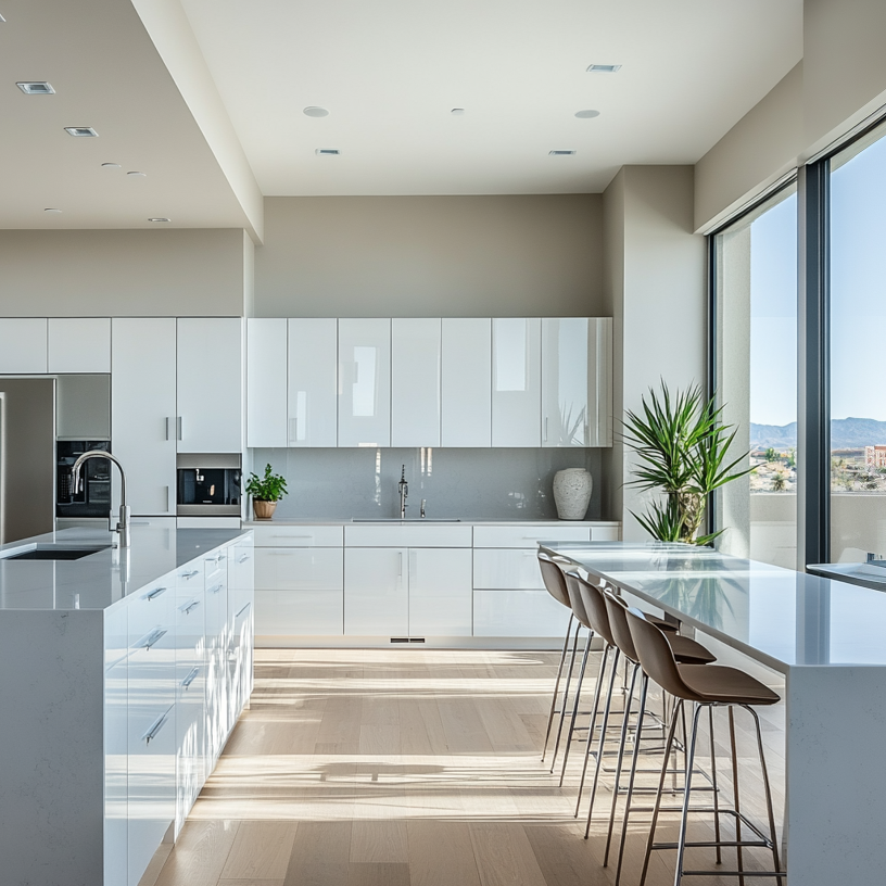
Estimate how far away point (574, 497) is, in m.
6.461
